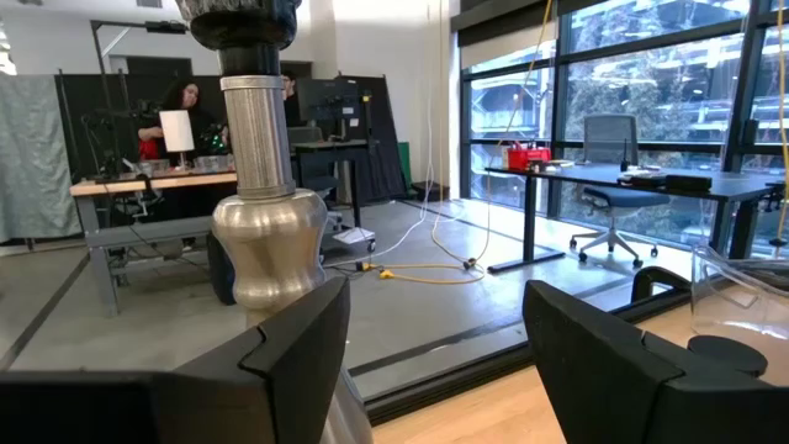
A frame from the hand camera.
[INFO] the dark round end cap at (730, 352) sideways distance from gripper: right by 23.9cm
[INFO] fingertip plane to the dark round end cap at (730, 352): 15.1cm
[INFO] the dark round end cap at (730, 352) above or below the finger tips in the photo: below
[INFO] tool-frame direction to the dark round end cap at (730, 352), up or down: down
